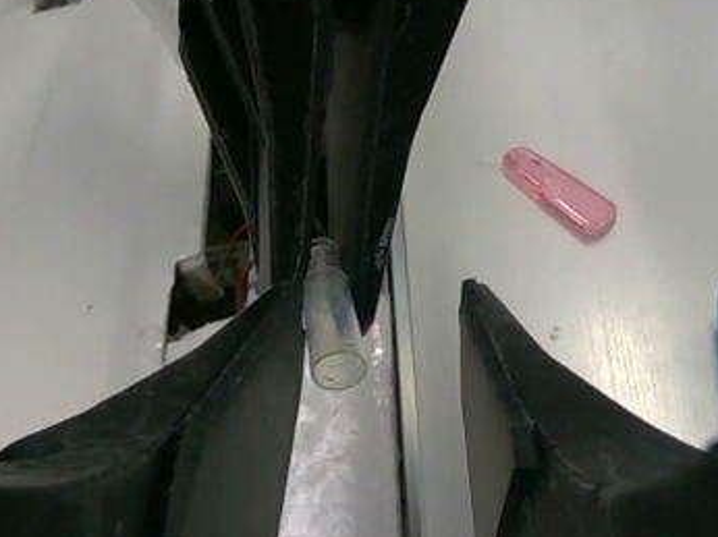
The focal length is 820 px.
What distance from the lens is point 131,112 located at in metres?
0.650

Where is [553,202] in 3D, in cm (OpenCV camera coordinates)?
(12.1, -4.2, 50.1)

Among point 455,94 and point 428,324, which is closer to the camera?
point 428,324

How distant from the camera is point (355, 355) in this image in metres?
0.145

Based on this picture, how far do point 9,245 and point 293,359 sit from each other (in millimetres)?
528

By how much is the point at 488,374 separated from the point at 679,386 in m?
0.369

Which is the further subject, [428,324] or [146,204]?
[146,204]

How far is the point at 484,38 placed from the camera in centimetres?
59.6

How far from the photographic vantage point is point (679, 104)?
1.708 ft

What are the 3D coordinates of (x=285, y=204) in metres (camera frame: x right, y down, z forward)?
(-0.014, -0.012, 0.153)

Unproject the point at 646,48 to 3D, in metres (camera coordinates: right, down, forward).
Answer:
(0.203, -0.155, 0.551)

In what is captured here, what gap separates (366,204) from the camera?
0.508ft

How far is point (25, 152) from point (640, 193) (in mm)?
471

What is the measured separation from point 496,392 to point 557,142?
46.4cm

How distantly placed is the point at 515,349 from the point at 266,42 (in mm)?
70

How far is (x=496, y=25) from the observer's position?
0.599 meters

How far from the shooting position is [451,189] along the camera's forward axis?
53.5 centimetres

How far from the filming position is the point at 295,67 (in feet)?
0.468

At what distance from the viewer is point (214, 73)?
0.588ft

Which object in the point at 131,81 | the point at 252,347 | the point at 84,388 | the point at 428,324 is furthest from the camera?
the point at 131,81

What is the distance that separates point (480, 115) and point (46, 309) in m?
0.327

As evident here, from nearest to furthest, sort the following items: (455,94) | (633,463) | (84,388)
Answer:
(633,463)
(84,388)
(455,94)

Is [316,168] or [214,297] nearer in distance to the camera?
[316,168]
